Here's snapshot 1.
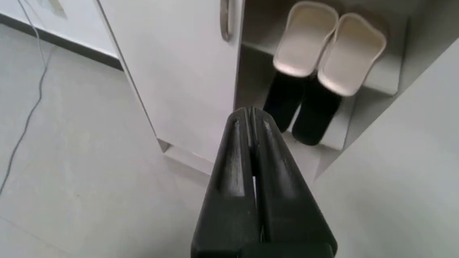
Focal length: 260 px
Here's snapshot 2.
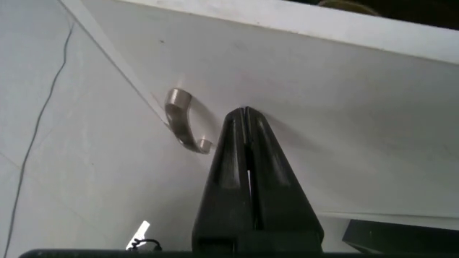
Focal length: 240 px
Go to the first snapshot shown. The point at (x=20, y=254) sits 37.8 inches from the camera.
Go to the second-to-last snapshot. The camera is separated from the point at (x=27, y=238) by 38.9 inches.
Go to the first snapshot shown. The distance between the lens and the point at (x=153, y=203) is 41.0 inches.
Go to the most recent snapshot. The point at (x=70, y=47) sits 51.2 inches from the camera.
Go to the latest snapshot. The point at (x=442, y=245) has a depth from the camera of 17.2 inches.
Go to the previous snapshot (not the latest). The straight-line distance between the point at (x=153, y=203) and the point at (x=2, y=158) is 29.2 inches.
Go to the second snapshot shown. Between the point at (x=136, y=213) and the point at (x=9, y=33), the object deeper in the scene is the point at (x=9, y=33).
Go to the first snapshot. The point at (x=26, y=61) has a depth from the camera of 55.6 inches.
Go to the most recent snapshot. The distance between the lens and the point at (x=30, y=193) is 39.7 inches.
